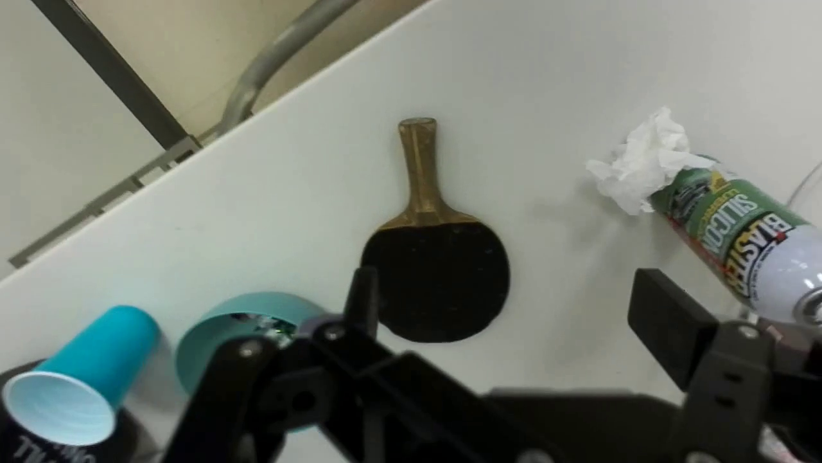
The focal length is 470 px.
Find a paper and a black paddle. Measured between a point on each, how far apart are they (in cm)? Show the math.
Paper: at (652, 156), depth ≈ 39.8 cm
Black paddle: at (435, 253), depth ≈ 45.5 cm
Difference across the image ≈ 19.9 cm
Depth difference = 45.5 - 39.8 = 5.7 cm
Distance = √(difference across the image² + depth difference²) = √(19.9² + 5.7²) = 20.7 cm
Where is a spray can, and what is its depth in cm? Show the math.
Pixel: (754, 242)
Edges: (722, 280), (777, 201)
Apparent span = √((777 - 722)² + (280 - 201)²) = 96 px
Actual span ≈ 6.7 cm
Depth = focal length · actual span / apparent span = 470 · 6.7 / 96 = 32.8 cm
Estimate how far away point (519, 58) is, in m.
0.38
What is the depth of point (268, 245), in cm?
47.1
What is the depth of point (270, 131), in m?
0.41
